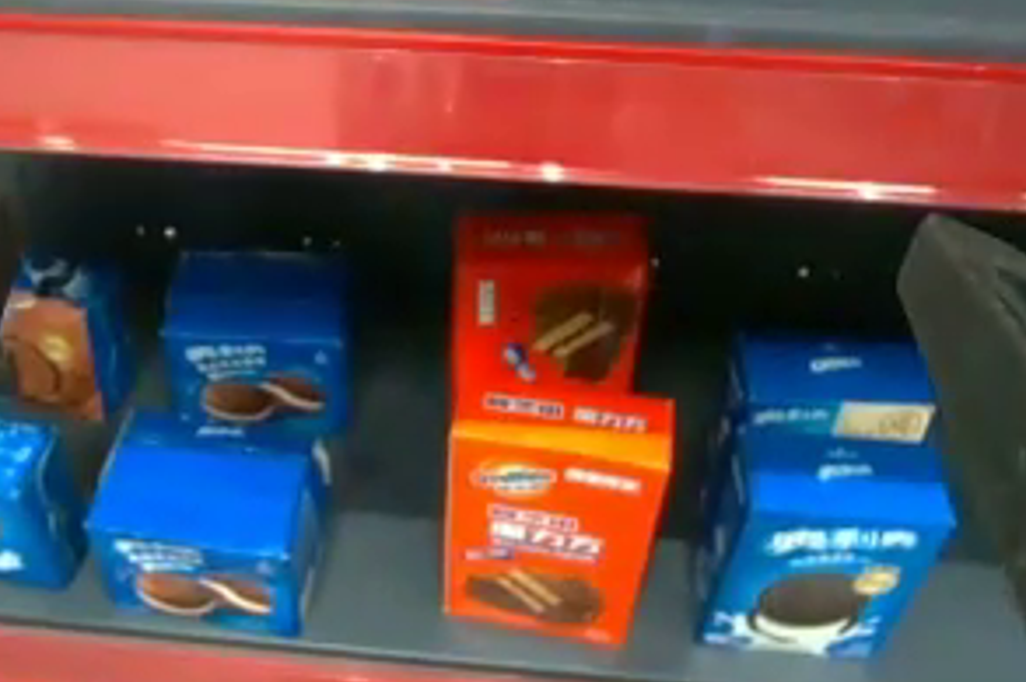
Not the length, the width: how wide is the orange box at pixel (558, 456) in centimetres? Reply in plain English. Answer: Something like 11.4 centimeters.
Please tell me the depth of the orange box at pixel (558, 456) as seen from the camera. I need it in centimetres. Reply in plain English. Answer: The camera is 61.4 centimeters from the orange box at pixel (558, 456).
